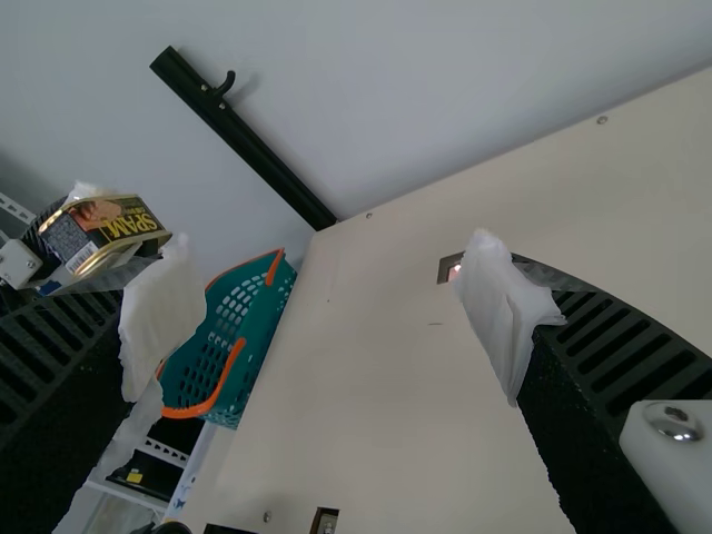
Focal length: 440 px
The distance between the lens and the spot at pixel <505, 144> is 77 cm.
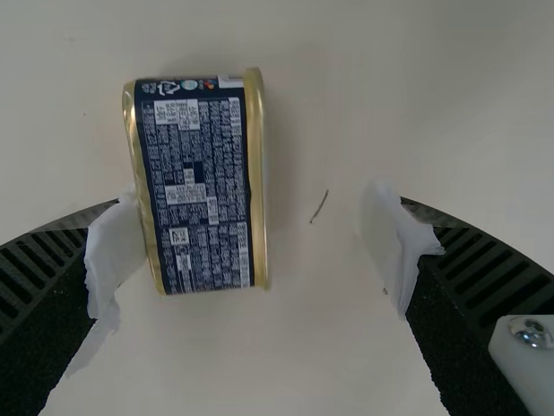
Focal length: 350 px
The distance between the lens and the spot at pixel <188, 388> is 24 cm.
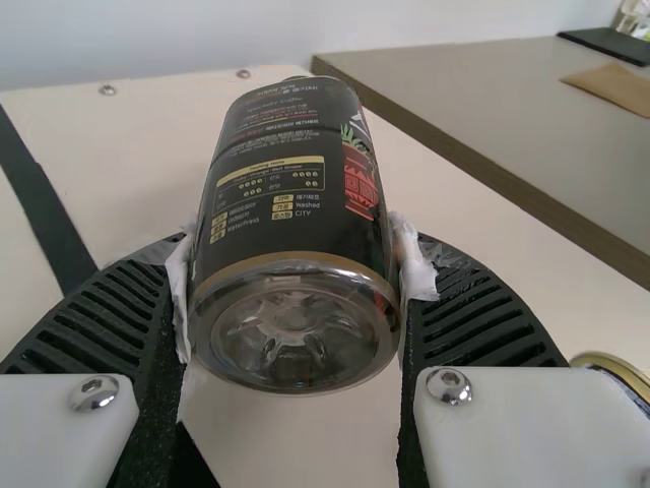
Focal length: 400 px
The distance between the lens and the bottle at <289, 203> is 10 cm.
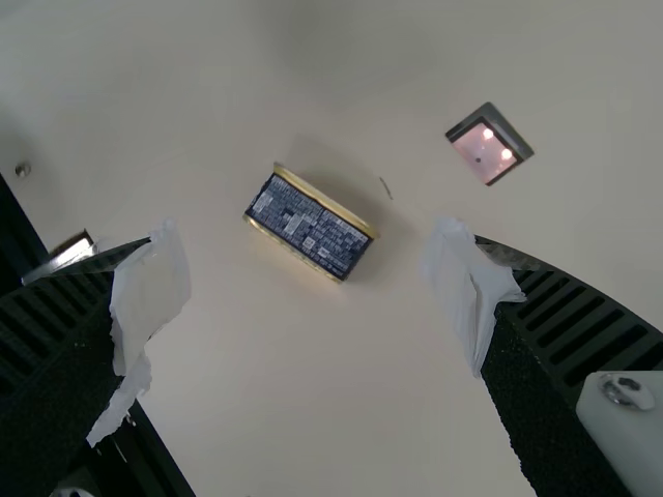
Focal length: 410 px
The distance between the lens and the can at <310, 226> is 30 cm.
